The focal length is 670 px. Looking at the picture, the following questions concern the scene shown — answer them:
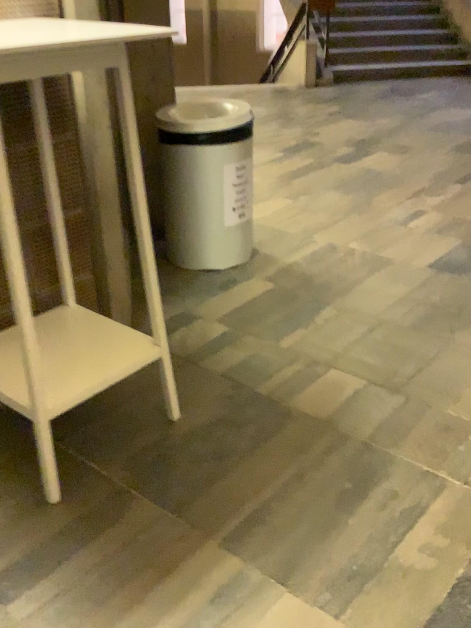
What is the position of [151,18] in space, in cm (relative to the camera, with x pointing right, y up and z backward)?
(-40, 140, -317)

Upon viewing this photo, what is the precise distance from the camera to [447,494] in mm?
1855

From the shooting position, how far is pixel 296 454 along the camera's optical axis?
202 centimetres

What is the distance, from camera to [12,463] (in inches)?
79.2

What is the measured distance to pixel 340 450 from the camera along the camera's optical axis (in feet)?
6.67

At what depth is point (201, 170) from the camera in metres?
3.01

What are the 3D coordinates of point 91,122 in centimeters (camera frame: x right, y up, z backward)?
(-48, 64, -222)

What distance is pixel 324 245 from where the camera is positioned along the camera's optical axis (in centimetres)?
349

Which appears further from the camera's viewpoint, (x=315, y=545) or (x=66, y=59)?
(x=315, y=545)

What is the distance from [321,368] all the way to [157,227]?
1468 mm

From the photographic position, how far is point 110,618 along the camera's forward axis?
5.01 feet

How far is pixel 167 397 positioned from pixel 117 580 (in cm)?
68

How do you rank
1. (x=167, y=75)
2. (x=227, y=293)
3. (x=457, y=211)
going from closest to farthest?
(x=227, y=293) < (x=167, y=75) < (x=457, y=211)

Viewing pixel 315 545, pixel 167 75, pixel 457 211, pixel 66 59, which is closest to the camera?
pixel 66 59

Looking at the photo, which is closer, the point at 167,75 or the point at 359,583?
the point at 359,583

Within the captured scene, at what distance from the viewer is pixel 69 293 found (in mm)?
2258

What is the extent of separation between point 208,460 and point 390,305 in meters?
1.24

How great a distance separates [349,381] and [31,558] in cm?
120

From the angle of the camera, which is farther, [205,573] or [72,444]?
[72,444]

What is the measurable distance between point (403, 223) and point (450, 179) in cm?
91

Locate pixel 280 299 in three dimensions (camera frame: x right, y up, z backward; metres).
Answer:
(0.20, 0.06, -2.95)

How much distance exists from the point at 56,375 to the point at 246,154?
164cm

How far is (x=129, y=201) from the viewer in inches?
86.0
